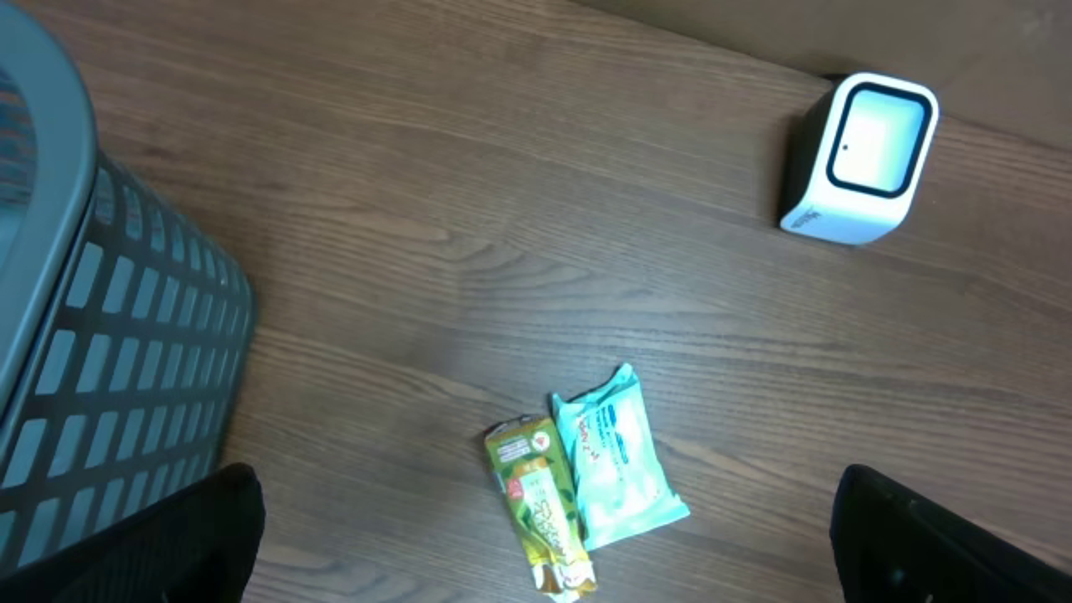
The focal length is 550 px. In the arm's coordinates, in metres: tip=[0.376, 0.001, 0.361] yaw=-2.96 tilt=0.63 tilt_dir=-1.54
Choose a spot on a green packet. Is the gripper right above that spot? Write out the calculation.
Green packet: pixel (523, 443)
Spot straight below the gripper: (489, 417)
Error right in the image ~ 0.025 m
Error up in the image ~ -0.018 m
Image right, in the arm's axes = (cos(yaw), sin(yaw)) = (cos(-2.96), sin(-2.96)) = (-0.984, -0.181)
Image up, in the arm's axes = (-sin(yaw), cos(yaw)) = (0.181, -0.984)
Move = error right * image right + error up * image up = 0.025 * (-0.984, -0.181) + (-0.018) * (0.181, -0.984) = (-0.028, 0.013) m
New position = tip + move = (0.376, 0.001) + (-0.028, 0.013) = (0.348, 0.014) m
Distance to move = sqrt((-0.028)**2 + 0.013**2) = 0.031 m
Lined up (within 0.02 m)? 0.031 >= 0.02, so no
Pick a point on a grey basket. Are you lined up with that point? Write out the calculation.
Grey basket: pixel (128, 310)
Spot straight below the gripper: (489, 417)
Error right in the image ~ -0.176 m
Error up in the image ~ 0.055 m
Image right, in the arm's axes = (cos(yaw), sin(yaw)) = (cos(-2.96), sin(-2.96)) = (-0.984, -0.181)
Image up, in the arm's axes = (-sin(yaw), cos(yaw)) = (0.181, -0.984)
Move = error right * image right + error up * image up = -0.176 * (-0.984, -0.181) + 0.055 * (0.181, -0.984) = (0.183, -0.022) m
New position = tip + move = (0.376, 0.001) + (0.183, -0.022) = (0.559, -0.021) m
Distance to move = sqrt(0.183**2 + (-0.022)**2) = 0.184 m
Lined up (within 0.02 m)? 0.184 >= 0.02, so no
